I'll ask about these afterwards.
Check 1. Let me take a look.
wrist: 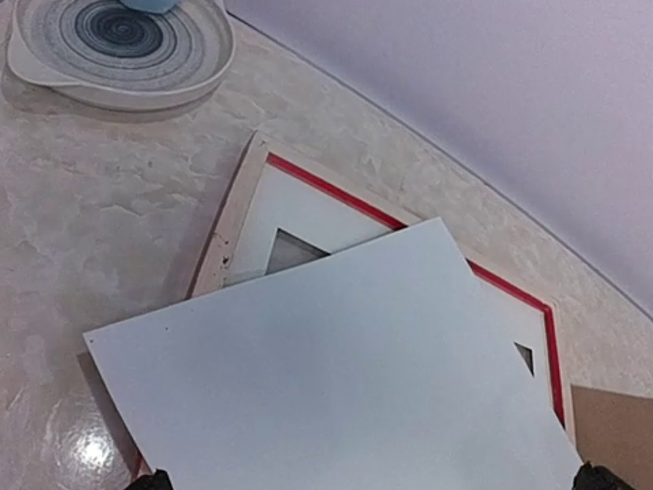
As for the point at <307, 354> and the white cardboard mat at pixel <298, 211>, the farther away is the white cardboard mat at pixel <298, 211>.
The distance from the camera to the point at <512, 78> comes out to 0.450 meters.
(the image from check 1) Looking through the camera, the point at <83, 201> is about 0.262 meters away.
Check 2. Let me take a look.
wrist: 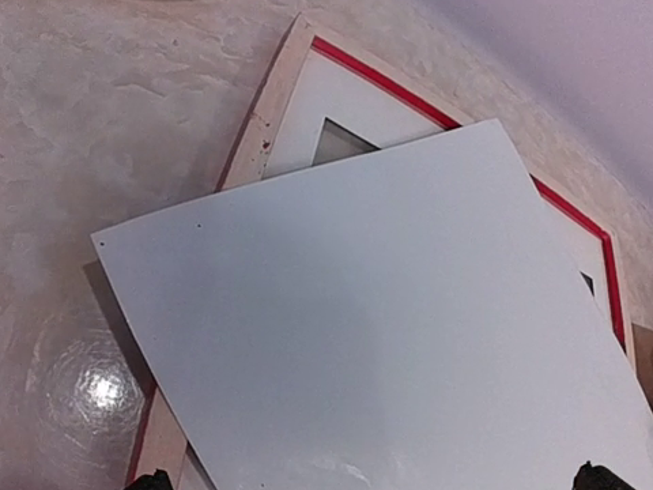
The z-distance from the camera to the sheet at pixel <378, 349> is 0.214 meters.
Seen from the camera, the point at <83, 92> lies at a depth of 0.205 meters.
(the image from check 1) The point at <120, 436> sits 0.209 meters from the camera.
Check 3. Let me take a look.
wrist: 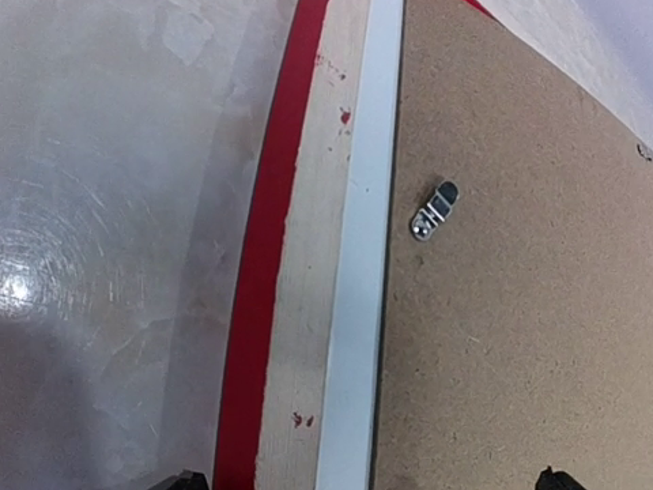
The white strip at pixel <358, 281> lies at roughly 0.129 meters from the camera.
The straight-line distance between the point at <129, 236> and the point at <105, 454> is 0.048 meters.
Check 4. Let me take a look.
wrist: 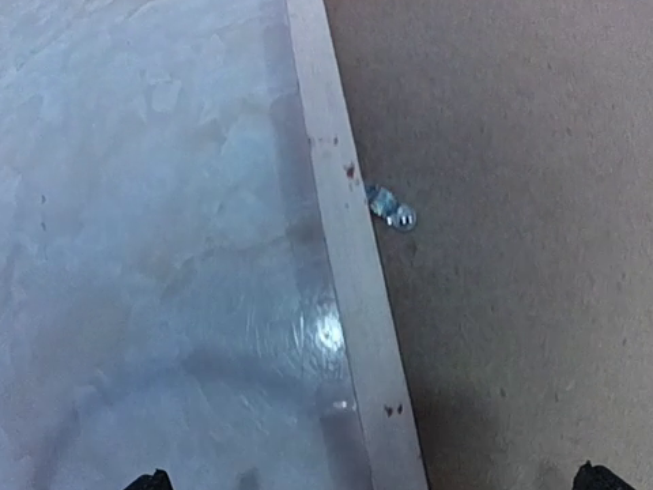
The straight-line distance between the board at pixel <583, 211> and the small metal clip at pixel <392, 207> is 0.068 meters.
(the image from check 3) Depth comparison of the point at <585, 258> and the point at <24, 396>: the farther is the point at <585, 258>.
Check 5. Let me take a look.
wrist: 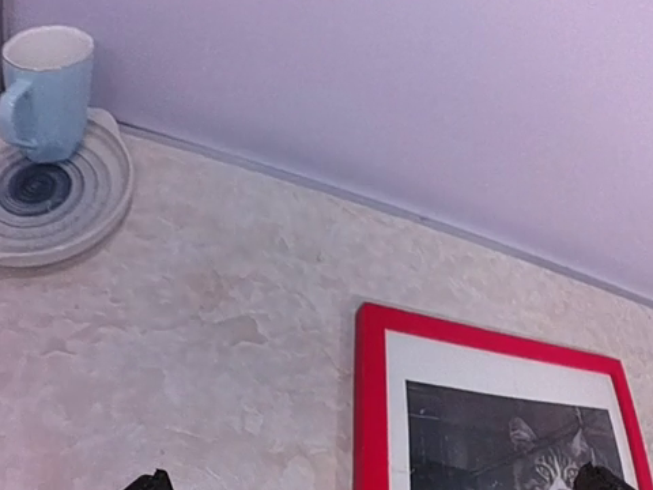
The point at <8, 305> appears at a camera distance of 0.319 meters.
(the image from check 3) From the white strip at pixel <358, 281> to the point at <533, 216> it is 0.097 meters.
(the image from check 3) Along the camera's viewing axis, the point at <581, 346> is 0.186 meters out.
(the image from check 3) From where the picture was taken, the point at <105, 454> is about 0.088 meters away.
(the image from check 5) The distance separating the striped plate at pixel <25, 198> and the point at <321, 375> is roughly 0.305 meters.
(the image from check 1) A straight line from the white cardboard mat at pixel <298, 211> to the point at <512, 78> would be 0.280 meters long.
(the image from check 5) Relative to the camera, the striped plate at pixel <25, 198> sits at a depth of 0.373 meters.
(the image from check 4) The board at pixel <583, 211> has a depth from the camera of 0.151 meters.
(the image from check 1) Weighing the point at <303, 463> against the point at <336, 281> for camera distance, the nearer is the point at <303, 463>.
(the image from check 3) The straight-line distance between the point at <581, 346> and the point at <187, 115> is 0.180 meters.
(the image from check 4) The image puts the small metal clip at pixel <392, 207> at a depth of 0.158 meters.
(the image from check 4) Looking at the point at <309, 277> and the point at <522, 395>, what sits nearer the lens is the point at <522, 395>.
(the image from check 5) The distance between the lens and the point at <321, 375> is 0.379 meters.
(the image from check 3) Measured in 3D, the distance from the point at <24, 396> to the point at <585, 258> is 0.221 meters.
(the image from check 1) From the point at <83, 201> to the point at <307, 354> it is 0.164 meters.
